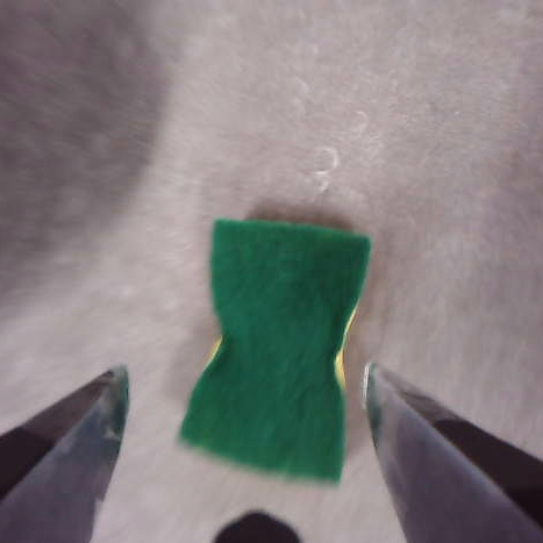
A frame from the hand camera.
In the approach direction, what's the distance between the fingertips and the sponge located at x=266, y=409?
About 0.062 m
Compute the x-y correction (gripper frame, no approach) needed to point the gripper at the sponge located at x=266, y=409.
Right by 0.007 m / down by 0.053 m
